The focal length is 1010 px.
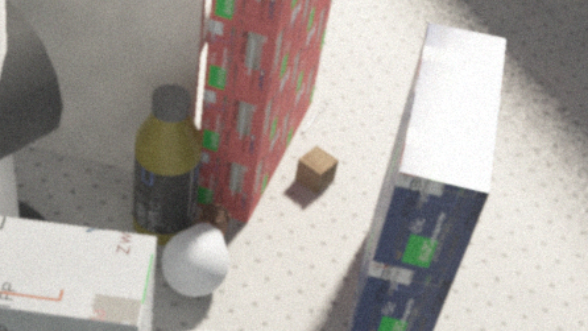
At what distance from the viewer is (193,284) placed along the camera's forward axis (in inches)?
30.97

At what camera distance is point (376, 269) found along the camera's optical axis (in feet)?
2.27

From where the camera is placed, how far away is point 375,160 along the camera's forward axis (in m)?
0.96

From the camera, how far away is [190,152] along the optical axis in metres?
0.79

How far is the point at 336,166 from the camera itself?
0.92 metres

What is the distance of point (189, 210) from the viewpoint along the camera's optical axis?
836 mm

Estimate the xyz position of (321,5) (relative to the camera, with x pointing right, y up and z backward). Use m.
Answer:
(0.022, 0.136, -0.875)

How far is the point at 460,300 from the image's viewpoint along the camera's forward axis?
2.808 feet

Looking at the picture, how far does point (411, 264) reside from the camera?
680 mm

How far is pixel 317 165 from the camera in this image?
909 millimetres
